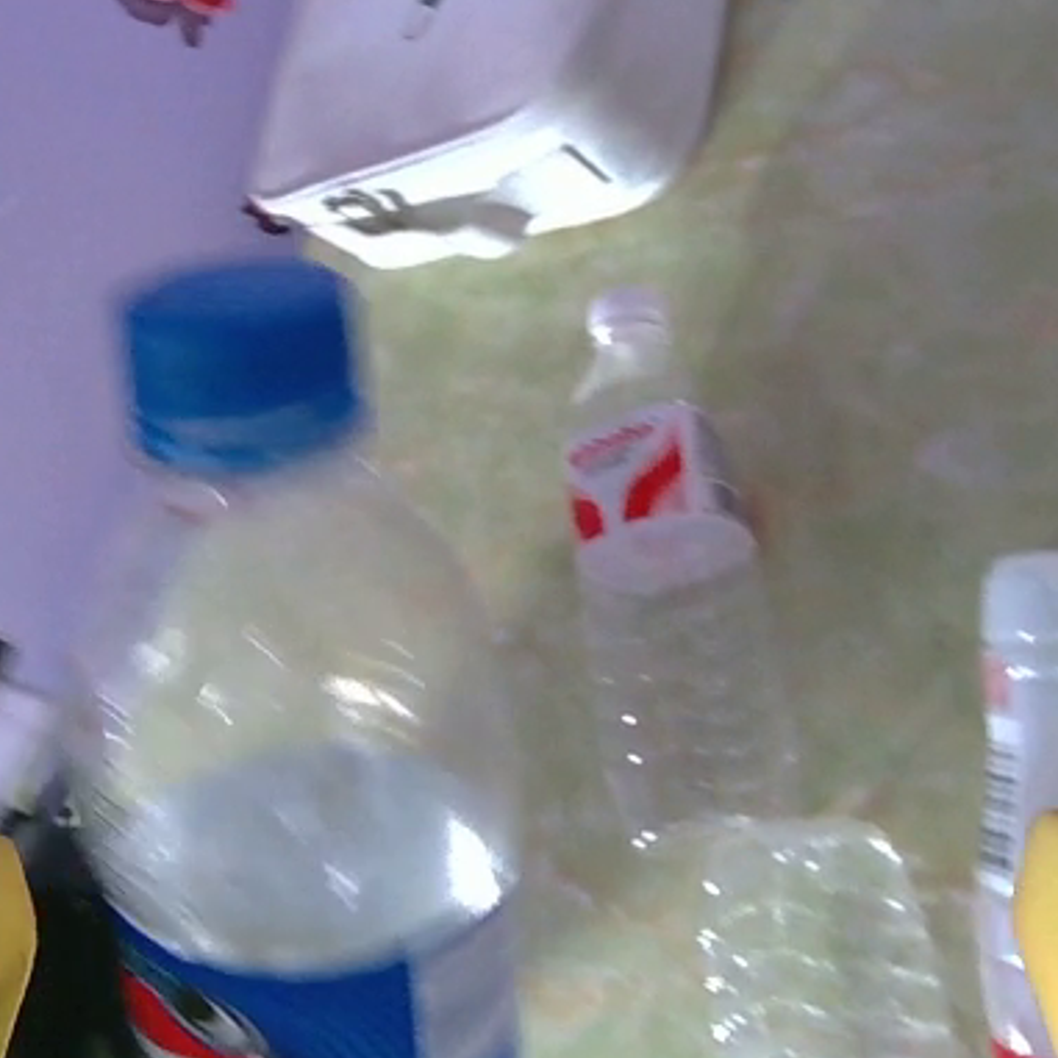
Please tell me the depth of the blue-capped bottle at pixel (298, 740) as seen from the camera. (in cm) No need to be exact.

15 centimetres

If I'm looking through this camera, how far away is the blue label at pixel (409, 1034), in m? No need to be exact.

0.17 metres

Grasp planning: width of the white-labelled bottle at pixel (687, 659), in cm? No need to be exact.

7 centimetres

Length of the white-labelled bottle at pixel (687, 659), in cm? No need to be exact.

22 centimetres

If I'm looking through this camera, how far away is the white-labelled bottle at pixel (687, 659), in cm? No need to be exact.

42 centimetres

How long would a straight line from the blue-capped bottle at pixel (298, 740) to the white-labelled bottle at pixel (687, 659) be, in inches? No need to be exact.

12 inches

